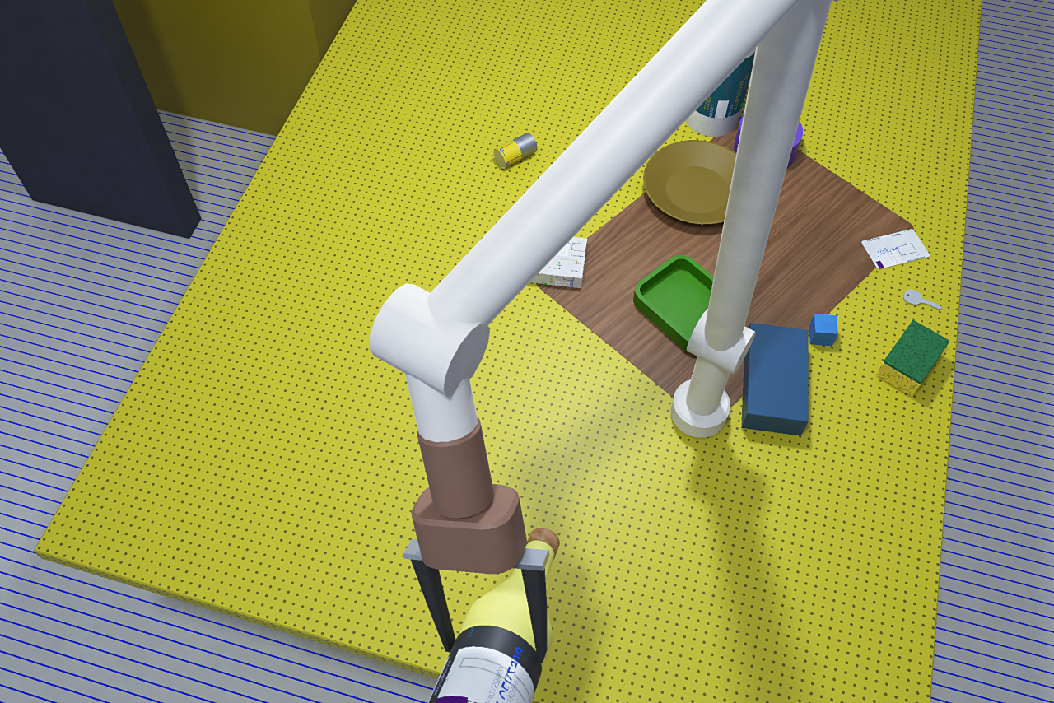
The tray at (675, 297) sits 1.4 m from the camera.
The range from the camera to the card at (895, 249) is 1.5 m.
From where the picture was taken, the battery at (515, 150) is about 1.5 m away.
